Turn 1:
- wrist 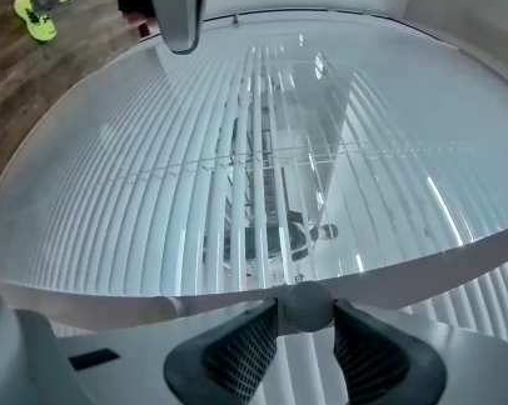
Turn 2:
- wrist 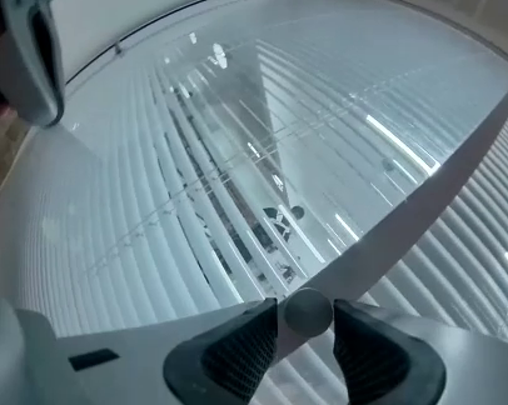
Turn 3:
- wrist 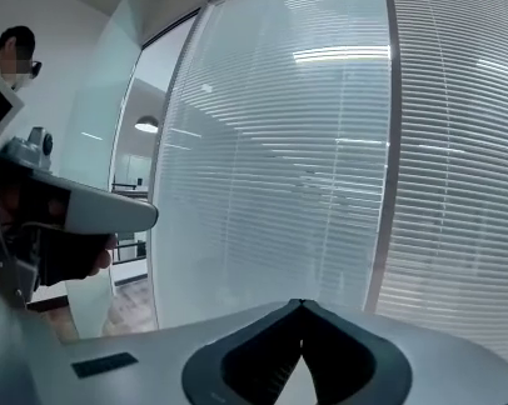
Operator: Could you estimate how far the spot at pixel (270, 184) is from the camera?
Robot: 64.0 cm
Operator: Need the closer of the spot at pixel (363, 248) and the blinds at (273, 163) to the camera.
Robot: the spot at pixel (363, 248)
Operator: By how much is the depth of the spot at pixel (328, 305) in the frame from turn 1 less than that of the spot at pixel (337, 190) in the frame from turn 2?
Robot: 8.0 cm
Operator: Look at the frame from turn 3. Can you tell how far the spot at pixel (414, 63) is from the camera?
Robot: 37.8 cm
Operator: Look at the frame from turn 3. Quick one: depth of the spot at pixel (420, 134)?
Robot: 38.3 cm
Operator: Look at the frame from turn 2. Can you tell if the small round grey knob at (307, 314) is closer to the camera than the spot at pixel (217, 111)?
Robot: yes
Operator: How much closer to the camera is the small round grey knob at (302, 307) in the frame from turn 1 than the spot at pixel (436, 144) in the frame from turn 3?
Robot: 25.9 cm
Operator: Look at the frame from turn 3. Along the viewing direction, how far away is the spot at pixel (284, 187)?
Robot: 61.2 cm
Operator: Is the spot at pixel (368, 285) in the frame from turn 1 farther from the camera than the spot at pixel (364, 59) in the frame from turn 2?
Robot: no
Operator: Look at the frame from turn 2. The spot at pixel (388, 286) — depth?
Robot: 12.3 cm
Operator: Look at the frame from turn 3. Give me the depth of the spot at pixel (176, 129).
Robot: 93.2 cm
